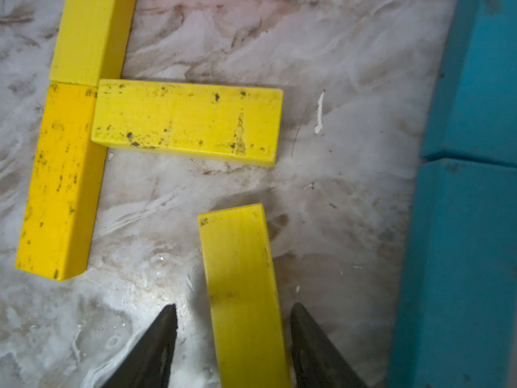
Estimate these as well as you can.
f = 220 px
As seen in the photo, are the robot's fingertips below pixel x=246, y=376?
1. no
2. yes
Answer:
1.
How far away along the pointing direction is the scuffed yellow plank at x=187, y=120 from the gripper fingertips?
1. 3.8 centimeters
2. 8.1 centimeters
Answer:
1.
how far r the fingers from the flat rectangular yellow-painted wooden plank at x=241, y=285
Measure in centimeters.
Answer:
1.8 centimeters
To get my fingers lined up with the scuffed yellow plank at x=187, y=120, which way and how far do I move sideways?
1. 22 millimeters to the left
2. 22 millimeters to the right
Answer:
1.
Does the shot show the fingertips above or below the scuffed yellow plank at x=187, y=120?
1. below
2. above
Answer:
1.
